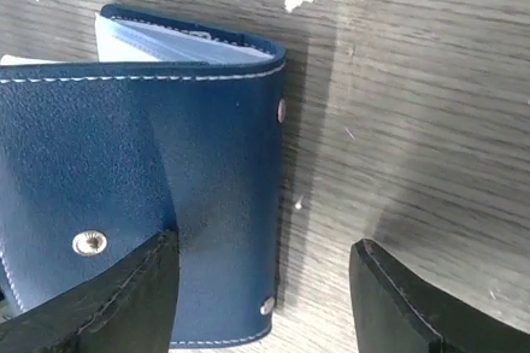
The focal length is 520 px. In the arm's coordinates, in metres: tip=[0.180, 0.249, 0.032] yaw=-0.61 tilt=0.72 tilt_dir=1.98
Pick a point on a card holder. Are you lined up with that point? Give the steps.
Card holder: pixel (123, 149)
Spot straight below the gripper: (276, 235)
Offset right in the image ≈ -0.025 m
Offset up in the image ≈ 0.032 m
Image right, in the arm's axes = (cos(yaw), sin(yaw)) = (cos(-0.61), sin(-0.61)) = (0.820, -0.573)
Image up, in the arm's axes = (-sin(yaw), cos(yaw)) = (0.573, 0.820)
Move = offset right × image right + offset up × image up = -0.025 × (0.820, -0.573) + 0.032 × (0.573, 0.820) = (-0.002, 0.041) m
Target = tip + move = (0.180, 0.249) + (-0.002, 0.041) = (0.178, 0.290) m
Distance to move = √((-0.002)² + 0.041²) = 0.041 m
Lined up (within 0.02 m)? 0.041 ≥ 0.02, so no
